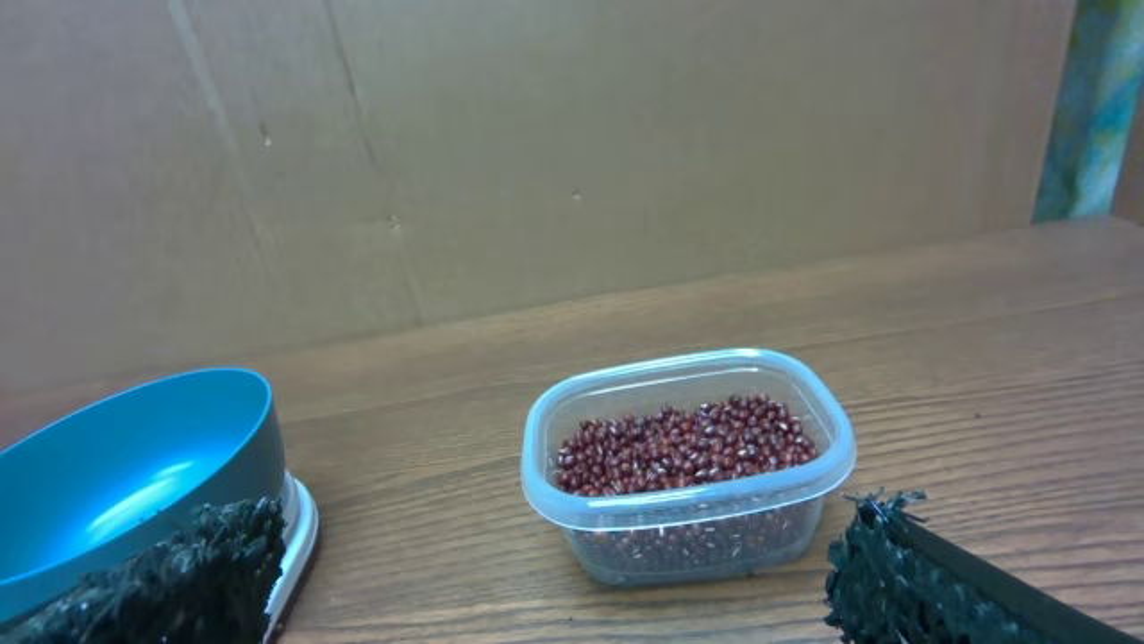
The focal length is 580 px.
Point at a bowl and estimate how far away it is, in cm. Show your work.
Location: (708, 530)
Endpoints: (523, 492), (854, 444)
Span in the image = sqrt((854 - 523)^2 + (492 - 444)^2) = 334 px
Actual span ≈ 15.2 cm
Depth = focal length * actual span / span in the image = 580 * 15.2 / 334 = 26.4 cm
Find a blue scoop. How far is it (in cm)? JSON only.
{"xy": [168, 448], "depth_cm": 38.2}
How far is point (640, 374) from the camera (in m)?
0.352
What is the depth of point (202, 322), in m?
0.653
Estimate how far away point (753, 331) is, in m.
0.514
